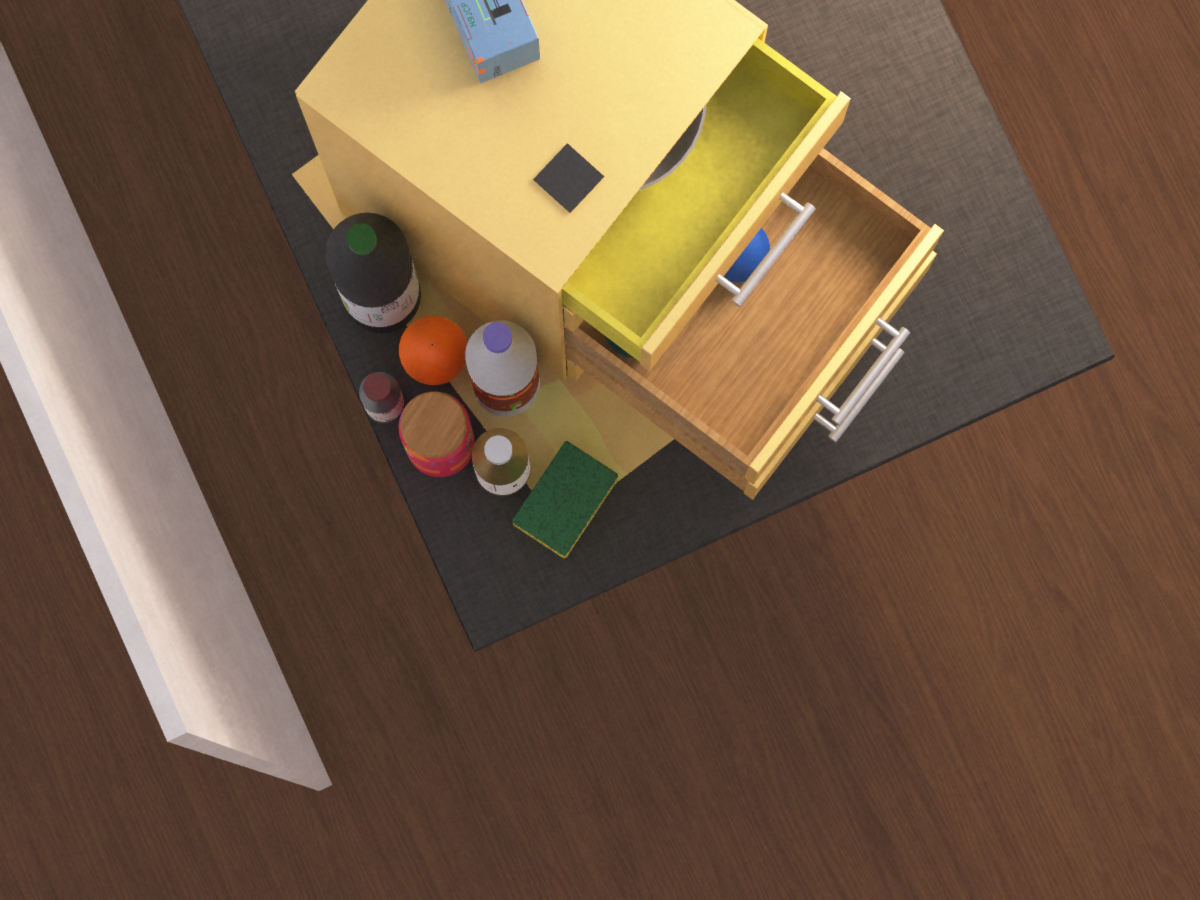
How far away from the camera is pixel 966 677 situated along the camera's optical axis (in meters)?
4.312

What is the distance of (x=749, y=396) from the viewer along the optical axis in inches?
126.37

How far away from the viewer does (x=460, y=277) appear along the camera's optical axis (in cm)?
326.4

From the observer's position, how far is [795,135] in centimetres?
303.9

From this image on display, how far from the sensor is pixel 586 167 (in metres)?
2.928

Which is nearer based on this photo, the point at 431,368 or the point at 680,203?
the point at 680,203

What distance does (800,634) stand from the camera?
14.175ft

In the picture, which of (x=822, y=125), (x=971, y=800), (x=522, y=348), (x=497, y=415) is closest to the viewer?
(x=822, y=125)

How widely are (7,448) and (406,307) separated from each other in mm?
1194

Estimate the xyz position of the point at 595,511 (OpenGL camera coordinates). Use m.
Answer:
(-0.005, -0.069, -3.385)

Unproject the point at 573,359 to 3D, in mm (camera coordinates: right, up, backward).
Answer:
(-29, 98, -3303)

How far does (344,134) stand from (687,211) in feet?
1.153

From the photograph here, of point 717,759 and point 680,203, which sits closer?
point 680,203

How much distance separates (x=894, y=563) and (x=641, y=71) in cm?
153.5

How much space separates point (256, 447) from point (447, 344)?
3.448ft

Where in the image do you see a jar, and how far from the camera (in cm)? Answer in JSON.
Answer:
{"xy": [436, 434], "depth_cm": 327.4}

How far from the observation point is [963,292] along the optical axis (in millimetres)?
3445

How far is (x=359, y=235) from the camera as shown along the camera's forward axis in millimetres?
3135

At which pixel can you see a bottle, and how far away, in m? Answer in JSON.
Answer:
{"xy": [503, 368], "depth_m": 3.203}
